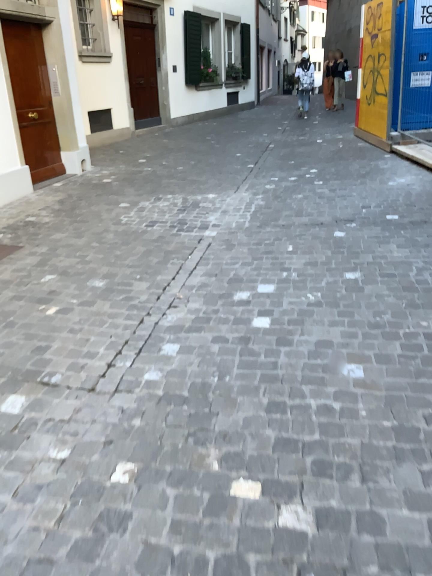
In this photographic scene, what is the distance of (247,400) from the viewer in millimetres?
2018

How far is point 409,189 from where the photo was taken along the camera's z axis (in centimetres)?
495

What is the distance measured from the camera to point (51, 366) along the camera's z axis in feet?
7.69

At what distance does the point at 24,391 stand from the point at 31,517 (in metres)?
0.73

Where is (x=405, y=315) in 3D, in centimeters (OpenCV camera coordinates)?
(102, 18, 258)

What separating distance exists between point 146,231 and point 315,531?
10.4 ft

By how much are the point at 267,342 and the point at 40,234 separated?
2695mm

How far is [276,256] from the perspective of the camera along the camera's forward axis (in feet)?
11.6

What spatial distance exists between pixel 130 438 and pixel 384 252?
235cm

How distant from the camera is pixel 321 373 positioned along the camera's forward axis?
215 centimetres

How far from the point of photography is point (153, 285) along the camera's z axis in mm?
3188

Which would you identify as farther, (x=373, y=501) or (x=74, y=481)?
(x=74, y=481)

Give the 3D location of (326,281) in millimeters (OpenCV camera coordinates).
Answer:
(703, -3, 3049)

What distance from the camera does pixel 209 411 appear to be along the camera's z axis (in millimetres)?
1970

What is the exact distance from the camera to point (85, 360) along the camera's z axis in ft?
7.85

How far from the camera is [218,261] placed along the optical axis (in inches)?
139

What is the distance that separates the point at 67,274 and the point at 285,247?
1.62 metres

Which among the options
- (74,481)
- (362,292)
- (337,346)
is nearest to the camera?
(74,481)

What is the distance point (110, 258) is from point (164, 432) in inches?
80.1

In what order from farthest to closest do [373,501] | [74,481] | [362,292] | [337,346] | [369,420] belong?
[362,292] → [337,346] → [369,420] → [74,481] → [373,501]

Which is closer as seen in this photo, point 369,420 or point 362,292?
point 369,420

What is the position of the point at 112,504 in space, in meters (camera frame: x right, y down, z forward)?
(-0.33, 0.72, 1.57)

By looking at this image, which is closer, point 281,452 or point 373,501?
point 373,501
